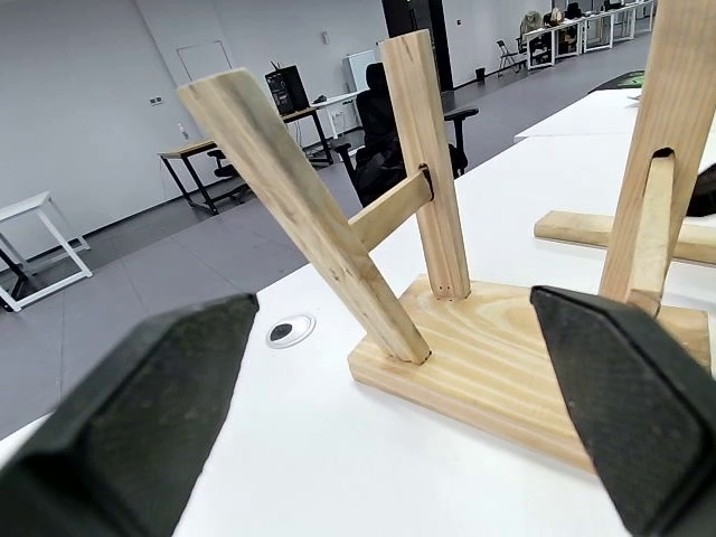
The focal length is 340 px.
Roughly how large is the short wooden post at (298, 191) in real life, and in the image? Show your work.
Physical size ≈ 21.5 cm
Edge pixels: (209, 78), (427, 355)
Apparent size = √((427 − 209)² + (355 − 78)²) = 352 px
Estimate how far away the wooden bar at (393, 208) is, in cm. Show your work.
Physical size ≈ 2.4 cm
Edge pixels: (383, 195), (403, 221)
Apparent size = √((403 − 383)² + (221 − 195)²) = 33 px
Depth = focal length × physical size ÷ apparent size = 340 × 2.4 ÷ 33 = 24.7 cm
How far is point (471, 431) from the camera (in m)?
0.24
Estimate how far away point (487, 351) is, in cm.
25.5
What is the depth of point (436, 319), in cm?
29.8
